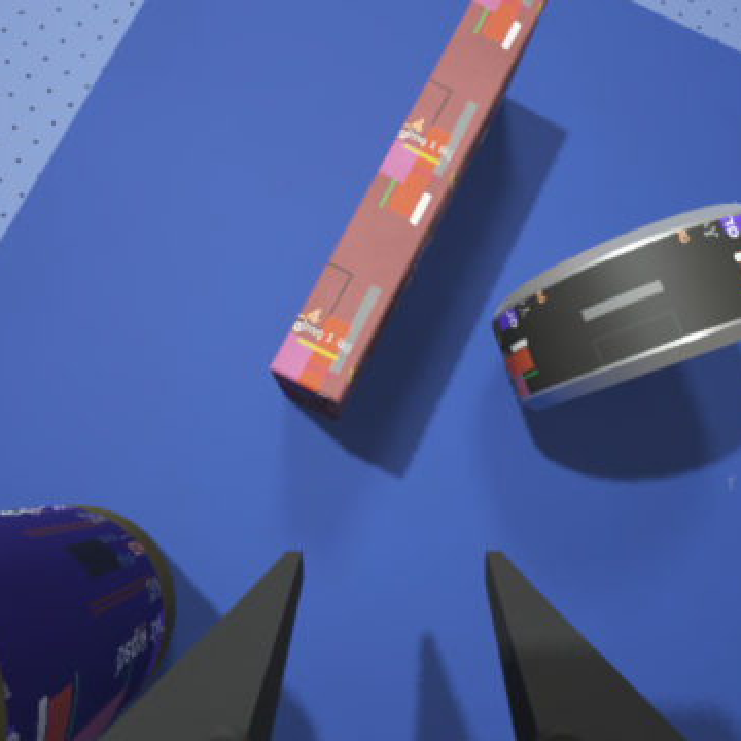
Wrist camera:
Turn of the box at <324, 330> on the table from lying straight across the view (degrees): 63
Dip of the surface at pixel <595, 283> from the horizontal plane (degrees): 39
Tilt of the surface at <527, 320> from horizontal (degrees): 69
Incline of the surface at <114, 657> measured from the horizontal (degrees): 90
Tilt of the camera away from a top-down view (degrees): 11
